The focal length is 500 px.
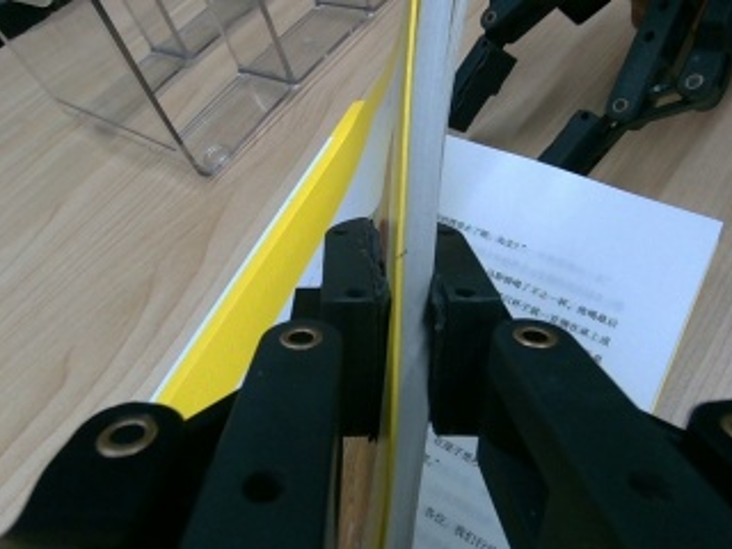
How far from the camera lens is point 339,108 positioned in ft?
0.920

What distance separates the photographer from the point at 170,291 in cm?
23.1

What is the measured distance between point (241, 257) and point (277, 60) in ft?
0.452

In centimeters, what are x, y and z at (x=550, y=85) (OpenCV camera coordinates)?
(9.5, -9.7, 25.6)

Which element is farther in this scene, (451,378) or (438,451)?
(438,451)

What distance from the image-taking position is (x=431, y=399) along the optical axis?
0.279 feet

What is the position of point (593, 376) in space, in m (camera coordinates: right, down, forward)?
(0.030, 0.014, 0.067)

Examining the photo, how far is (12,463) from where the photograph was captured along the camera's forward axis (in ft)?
0.648

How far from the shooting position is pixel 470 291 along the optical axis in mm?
84

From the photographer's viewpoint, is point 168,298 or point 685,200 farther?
point 168,298

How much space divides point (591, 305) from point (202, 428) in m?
0.137

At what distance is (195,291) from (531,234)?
14.8cm

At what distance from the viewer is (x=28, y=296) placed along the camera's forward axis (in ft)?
0.814

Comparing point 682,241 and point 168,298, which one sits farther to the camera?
point 168,298

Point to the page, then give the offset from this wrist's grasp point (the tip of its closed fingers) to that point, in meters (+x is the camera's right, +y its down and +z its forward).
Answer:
[568, 284], offset (0.060, 0.001, 0.056)

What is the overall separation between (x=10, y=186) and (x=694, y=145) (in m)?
0.376

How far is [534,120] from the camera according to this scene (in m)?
0.245

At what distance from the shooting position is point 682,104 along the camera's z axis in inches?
6.70
